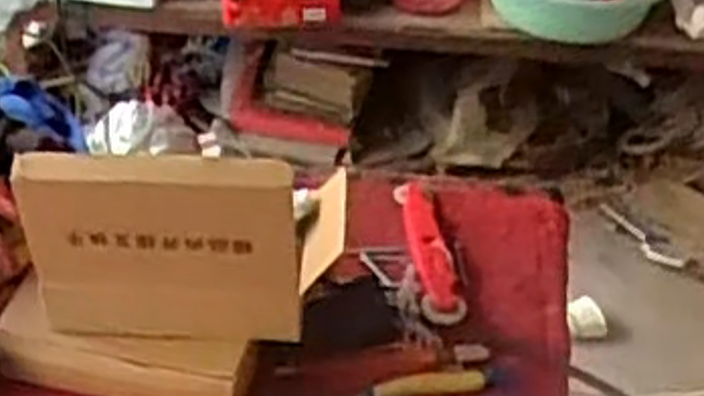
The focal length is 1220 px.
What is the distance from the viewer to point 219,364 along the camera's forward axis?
907 millimetres

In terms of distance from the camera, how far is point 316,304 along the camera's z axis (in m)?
0.94

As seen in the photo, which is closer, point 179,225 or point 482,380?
point 179,225

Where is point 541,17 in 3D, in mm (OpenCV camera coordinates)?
(376, -362, 2485)

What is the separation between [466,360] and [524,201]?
0.24m

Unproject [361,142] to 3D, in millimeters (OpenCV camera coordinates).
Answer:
(21, -133, 2932)

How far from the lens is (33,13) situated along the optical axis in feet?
9.10

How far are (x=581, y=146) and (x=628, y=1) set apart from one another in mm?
522

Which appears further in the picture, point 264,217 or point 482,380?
point 482,380

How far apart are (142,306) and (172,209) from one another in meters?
0.10

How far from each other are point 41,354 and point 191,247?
16.8 cm

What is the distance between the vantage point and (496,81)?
9.183 ft

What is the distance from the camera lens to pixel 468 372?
35.90 inches

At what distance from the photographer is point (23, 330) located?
901mm

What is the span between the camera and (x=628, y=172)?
284.5 cm

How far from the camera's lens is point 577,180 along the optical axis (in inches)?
110.84

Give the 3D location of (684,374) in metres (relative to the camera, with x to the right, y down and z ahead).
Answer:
(0.612, 0.327, 2.313)

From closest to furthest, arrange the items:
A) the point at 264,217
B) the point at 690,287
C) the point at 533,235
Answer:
the point at 264,217 → the point at 533,235 → the point at 690,287

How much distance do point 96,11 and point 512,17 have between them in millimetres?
973

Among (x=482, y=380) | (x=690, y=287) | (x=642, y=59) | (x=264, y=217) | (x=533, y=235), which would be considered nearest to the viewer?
(x=264, y=217)

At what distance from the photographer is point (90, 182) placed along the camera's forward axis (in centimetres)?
79.1

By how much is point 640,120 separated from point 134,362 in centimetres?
215.6

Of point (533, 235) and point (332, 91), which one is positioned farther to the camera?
point (332, 91)
